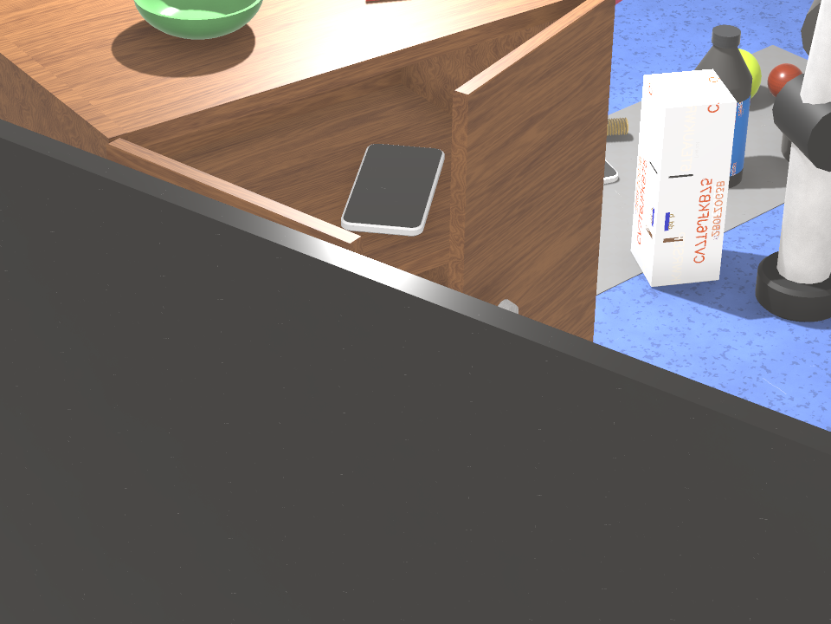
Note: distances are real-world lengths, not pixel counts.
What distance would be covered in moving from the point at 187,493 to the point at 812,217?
31.23 inches

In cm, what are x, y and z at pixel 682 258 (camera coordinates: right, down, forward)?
(26.7, -5.3, 218.3)

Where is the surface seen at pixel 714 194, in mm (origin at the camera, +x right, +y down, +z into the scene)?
(294, -115, 2150)

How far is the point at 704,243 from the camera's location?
2.18 metres

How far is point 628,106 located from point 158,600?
1.09 metres

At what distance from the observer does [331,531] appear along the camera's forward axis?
1490 mm

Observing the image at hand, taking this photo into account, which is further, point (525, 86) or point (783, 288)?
point (783, 288)

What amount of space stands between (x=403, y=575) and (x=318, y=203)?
51.8 cm

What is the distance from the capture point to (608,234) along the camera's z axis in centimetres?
228.1

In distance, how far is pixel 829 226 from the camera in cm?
210.9

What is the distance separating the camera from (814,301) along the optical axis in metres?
2.13

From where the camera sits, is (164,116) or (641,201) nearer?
(164,116)

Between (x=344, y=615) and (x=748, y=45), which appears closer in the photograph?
(x=344, y=615)

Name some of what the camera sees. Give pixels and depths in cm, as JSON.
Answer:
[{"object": "bowl", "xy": [197, 16], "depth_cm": 174.7}, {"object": "box", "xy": [682, 177], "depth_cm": 213.1}]

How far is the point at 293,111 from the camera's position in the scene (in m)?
2.03

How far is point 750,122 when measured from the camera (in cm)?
249.6

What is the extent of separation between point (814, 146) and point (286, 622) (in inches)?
29.97

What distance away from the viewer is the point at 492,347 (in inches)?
52.12
